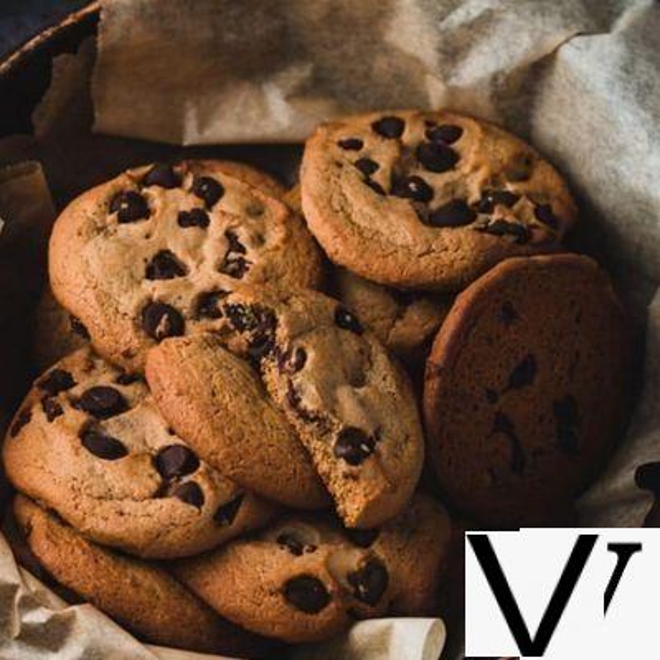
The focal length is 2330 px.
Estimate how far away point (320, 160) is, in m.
0.56
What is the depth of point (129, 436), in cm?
53.2
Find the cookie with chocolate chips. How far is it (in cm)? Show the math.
Location: (429, 197)
Edges: (301, 187), (575, 210)
Apparent size = sqrt((575 - 301)^2 + (210 - 187)^2) = 275 px
True size ≈ 6.6 cm
Distance = focal length * true size / apparent size = 2330 * 6.6 / 275 = 55.9 cm
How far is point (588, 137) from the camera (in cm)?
56.9
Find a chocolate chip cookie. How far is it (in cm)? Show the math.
Location: (319, 573)
Edges: (197, 593), (441, 553)
Apparent size = sqrt((441 - 197)^2 + (593 - 553)^2) = 247 px
True size ≈ 5.6 cm
Distance = focal length * true size / apparent size = 2330 * 5.6 / 247 = 52.8 cm
